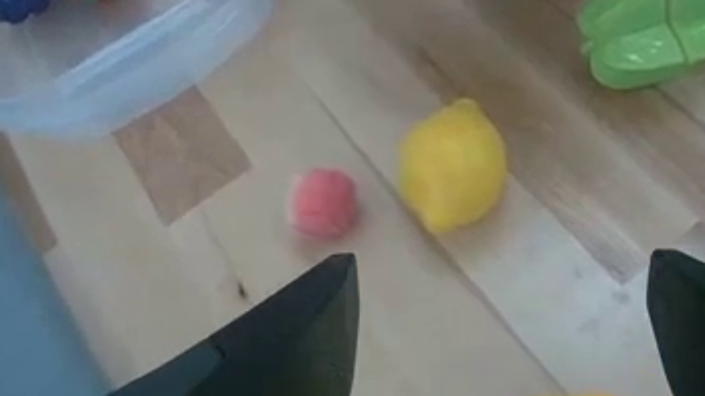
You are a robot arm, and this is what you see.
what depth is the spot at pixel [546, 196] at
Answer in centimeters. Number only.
27.0
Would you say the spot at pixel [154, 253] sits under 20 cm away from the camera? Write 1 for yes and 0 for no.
0
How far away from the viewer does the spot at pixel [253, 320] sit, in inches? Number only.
3.3
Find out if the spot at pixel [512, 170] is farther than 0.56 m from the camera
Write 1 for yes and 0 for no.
0
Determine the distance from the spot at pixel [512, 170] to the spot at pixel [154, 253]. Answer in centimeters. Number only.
16.0
